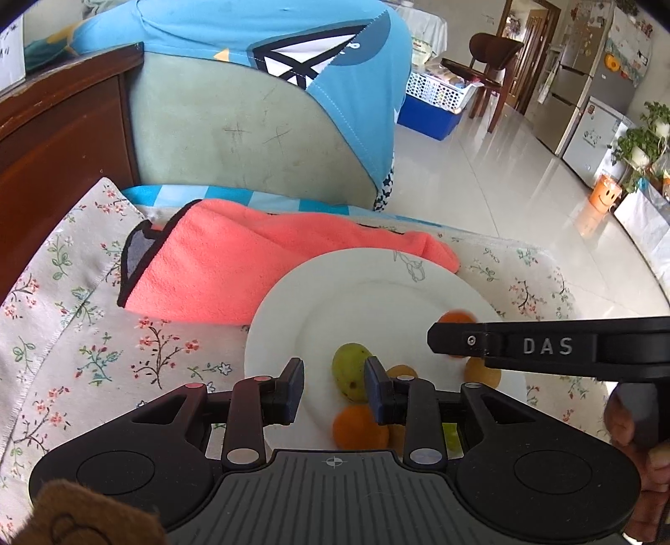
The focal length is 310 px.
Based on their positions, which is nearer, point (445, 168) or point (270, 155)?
point (270, 155)

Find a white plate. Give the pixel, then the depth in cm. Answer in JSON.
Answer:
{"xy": [356, 273], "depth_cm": 25.0}

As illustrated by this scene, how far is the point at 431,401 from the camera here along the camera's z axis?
0.085m

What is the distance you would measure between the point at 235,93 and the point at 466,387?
329 millimetres

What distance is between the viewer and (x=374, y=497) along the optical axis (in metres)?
0.050

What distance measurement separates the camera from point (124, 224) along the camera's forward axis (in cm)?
26.4

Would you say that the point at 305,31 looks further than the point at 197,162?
No

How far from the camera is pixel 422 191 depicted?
1.088 metres

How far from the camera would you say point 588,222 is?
1.417m

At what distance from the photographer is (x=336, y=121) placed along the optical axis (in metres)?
0.280

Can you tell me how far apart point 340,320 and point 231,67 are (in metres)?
0.270

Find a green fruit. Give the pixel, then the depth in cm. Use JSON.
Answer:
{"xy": [350, 369], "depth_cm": 17.8}

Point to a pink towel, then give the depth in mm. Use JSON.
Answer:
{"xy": [251, 260], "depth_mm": 230}

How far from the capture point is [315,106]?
27.3 centimetres

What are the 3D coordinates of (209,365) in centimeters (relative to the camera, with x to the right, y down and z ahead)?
(-8.5, 5.0, 19.3)

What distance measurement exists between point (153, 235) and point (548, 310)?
15.58 inches

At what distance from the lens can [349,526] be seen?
0.043m

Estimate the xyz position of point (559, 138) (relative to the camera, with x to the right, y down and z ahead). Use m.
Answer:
(2.081, -1.403, 2.099)

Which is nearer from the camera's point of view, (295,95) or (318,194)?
(295,95)

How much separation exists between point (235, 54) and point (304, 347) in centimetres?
28.3
